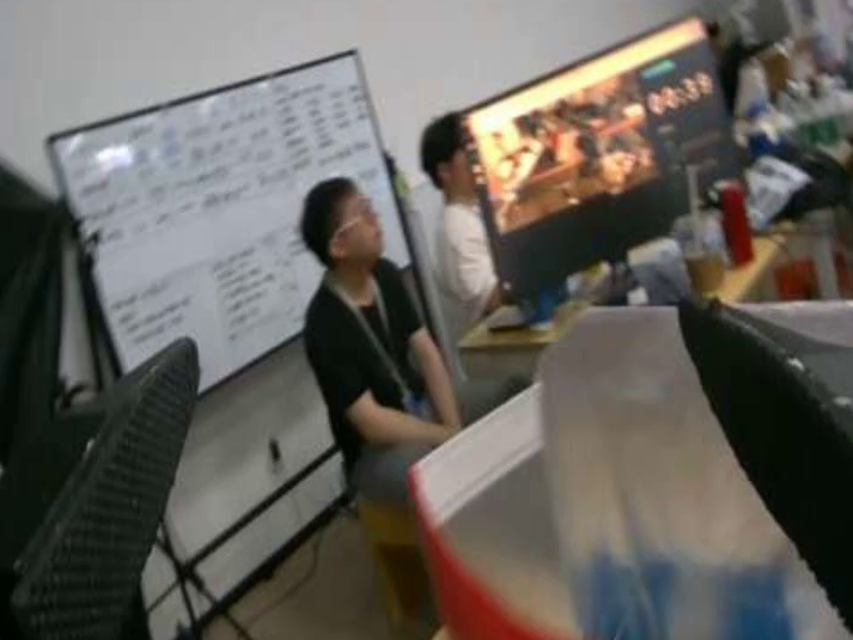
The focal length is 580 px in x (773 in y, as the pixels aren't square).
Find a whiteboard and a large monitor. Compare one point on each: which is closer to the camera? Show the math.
Whiteboard: pixel (184, 192), depth ≈ 236.8 cm
Large monitor: pixel (579, 152), depth ≈ 137.2 cm
Comparison: 137.2 < 236.8
Answer: large monitor
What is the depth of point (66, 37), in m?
2.220
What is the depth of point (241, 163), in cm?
252.6
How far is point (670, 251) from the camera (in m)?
1.365
